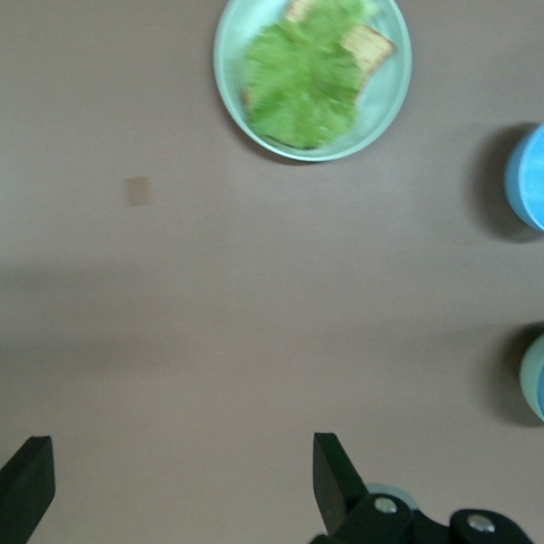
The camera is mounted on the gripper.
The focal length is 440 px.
How far sideways, vertically and forward or back is the green plate at (391, 103) from the tool tip? (Unit: m)

right: 0.194 meters; up: 0.215 meters; forward: 0.308 meters

